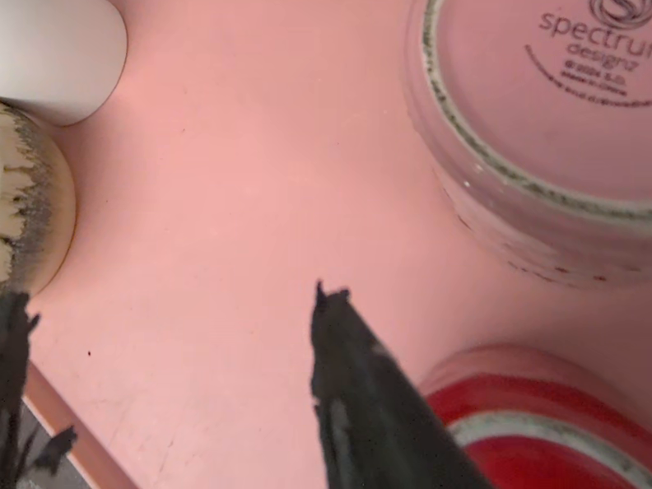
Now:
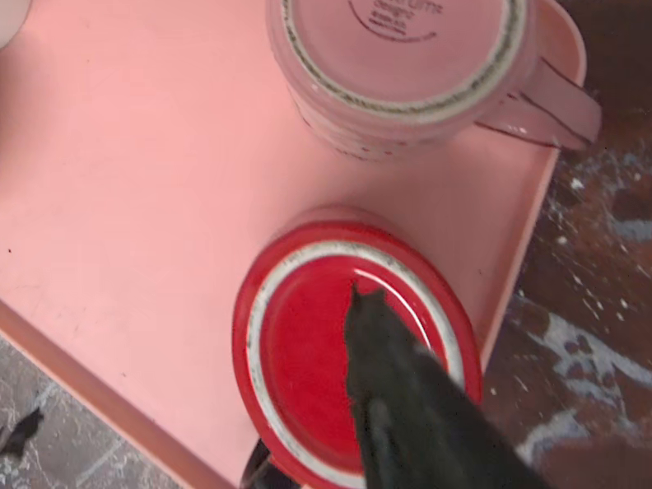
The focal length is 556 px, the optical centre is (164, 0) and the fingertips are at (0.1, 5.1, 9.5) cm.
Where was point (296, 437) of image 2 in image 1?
out of view
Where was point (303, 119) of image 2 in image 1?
[457, 217]
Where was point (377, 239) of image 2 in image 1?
[591, 417]
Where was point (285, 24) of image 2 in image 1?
[428, 78]
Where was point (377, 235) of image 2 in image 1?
[590, 410]
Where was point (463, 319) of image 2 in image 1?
out of view
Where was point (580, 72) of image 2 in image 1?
out of view
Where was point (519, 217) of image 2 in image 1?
out of view
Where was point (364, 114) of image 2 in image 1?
[563, 214]
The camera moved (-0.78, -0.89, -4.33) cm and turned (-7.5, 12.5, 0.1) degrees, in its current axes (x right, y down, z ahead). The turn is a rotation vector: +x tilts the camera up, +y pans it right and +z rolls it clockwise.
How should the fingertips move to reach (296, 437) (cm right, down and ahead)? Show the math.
Same point in image 1: out of view, so can't triangulate
Depth ≈ 18.6 cm
Right of the camera ≈ 4.4 cm
Down from the camera ≈ 13.7 cm
Offset = (right, down, depth) − fingertips = (4.4, 13.7, 18.6) − (0.1, 5.1, 9.5) = (4.3, 8.6, 9.1) cm
Is that point where the fingertips would close? no
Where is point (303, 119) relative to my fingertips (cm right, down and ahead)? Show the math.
Same point in image 1: (457, 217)
Lens distortion: small
Corrected for the turn = (457, 217) rotated by (7.5, -12.5, -0.1) degrees = (308, 122)
Disparity in x = 308 − 303 = 5 px, too small to triangulate
Depth ≈ 29.6 cm
Right of the camera ≈ 7.4 cm
Down from the camera ≈ 5.9 cm
Offset = (right, down, depth) − fingertips = (7.4, 5.9, 29.6) − (0.1, 5.1, 9.5) = (7.3, 0.8, 20.1) cm
Is that point where the fingertips would close? no
